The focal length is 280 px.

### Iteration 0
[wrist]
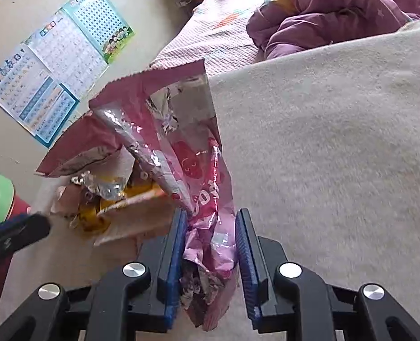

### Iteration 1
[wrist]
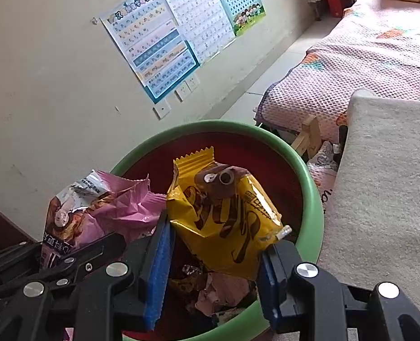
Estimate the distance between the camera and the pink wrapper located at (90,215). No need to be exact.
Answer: 18cm
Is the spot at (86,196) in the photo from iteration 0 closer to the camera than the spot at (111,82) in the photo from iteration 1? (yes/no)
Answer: yes
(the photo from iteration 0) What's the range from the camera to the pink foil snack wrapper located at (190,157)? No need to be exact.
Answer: 13cm
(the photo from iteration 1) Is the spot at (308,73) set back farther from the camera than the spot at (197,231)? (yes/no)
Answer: yes
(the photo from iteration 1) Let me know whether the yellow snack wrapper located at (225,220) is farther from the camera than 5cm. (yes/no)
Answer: yes
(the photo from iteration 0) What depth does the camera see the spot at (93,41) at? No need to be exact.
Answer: 173cm
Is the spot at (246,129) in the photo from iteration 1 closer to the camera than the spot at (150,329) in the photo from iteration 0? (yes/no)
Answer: no
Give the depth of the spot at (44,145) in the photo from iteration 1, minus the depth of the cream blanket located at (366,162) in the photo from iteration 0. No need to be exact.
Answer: 100cm
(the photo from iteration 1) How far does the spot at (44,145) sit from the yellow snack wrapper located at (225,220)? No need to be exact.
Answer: 135cm
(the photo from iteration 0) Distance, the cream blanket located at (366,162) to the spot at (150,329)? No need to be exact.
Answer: 17cm
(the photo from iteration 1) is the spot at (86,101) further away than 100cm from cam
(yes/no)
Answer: yes
